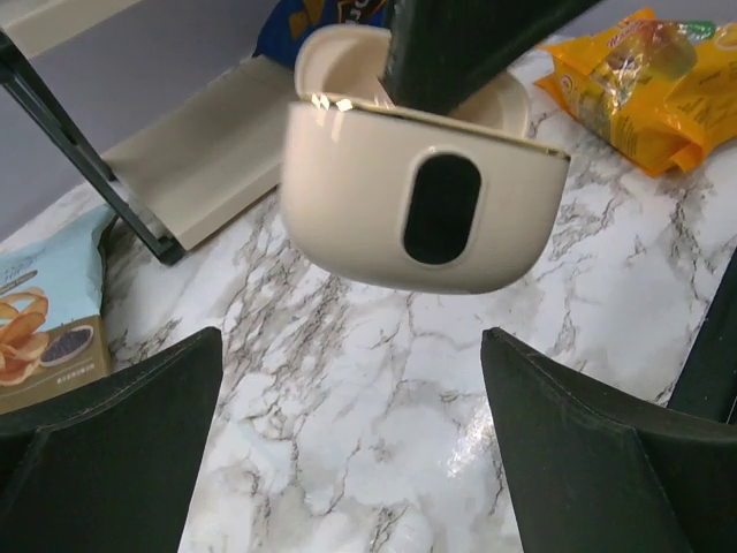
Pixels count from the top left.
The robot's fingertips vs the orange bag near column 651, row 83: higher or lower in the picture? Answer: The robot's fingertips are lower in the picture.
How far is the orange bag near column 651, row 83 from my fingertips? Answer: About 15.3 in straight-line.
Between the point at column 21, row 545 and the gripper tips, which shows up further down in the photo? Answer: The point at column 21, row 545 is further down in the photo.
